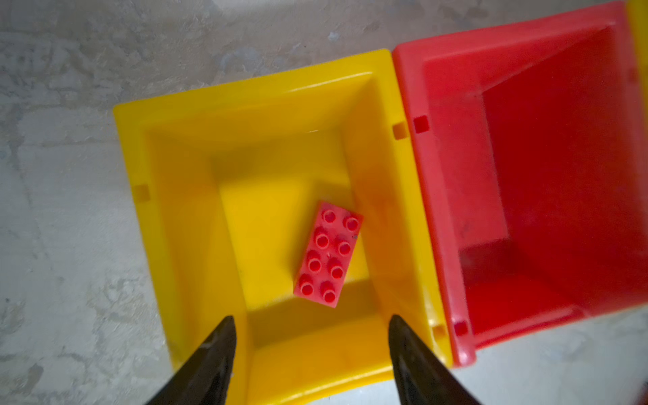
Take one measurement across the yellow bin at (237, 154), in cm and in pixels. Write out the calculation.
Actual span ≈ 12.0 cm
Edges: (150, 267), (423, 209)
Apparent span = √((423 - 150)² + (267 - 209)²) = 279 px
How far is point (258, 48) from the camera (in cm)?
16.6
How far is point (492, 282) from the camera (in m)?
0.184
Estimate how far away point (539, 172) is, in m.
0.152
